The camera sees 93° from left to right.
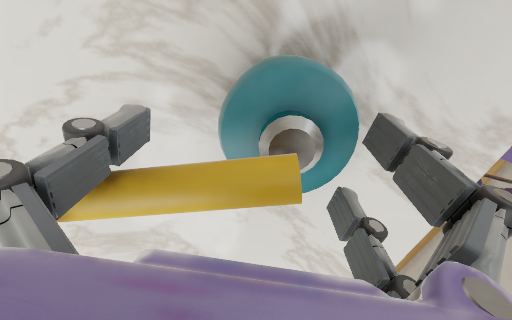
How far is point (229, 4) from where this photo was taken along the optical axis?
17.6 cm

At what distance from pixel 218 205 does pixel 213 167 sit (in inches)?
0.68

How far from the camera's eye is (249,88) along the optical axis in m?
0.152

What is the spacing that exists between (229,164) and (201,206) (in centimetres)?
2.3

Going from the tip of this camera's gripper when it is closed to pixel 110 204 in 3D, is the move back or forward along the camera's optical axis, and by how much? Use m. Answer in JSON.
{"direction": "back", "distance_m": 0.035}

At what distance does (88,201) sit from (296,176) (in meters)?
0.095

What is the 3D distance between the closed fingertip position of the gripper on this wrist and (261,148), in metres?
0.008

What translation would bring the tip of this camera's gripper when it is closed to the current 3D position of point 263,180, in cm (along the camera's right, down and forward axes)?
(0.6, 1.8, -4.1)

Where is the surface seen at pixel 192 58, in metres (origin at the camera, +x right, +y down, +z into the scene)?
(-0.050, -0.080, 0.193)

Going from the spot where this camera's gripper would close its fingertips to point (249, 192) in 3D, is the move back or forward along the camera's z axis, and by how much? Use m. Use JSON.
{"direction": "back", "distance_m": 0.040}

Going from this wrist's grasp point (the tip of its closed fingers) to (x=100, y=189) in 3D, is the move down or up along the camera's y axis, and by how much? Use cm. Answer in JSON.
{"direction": "down", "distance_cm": 2.3}

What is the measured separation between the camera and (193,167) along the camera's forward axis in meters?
0.114

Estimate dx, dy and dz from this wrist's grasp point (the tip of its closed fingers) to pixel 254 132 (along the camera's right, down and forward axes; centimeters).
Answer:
(0.2, -0.8, 1.4)

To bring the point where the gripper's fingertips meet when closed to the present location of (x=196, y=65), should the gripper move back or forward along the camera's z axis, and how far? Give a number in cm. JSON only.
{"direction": "forward", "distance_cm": 4.8}

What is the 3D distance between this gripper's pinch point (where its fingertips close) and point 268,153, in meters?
0.012

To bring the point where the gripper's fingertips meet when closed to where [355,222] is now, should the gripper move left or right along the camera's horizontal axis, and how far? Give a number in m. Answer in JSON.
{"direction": "right", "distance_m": 0.060}

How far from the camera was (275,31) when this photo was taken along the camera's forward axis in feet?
0.599

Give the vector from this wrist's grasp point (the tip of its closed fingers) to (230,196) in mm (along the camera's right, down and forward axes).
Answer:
(-8, 26, -39)

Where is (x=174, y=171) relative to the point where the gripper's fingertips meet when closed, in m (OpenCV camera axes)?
(-0.034, 0.015, -0.034)

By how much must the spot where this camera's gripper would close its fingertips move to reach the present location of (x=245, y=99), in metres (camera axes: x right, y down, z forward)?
(-0.003, -0.028, 0.008)
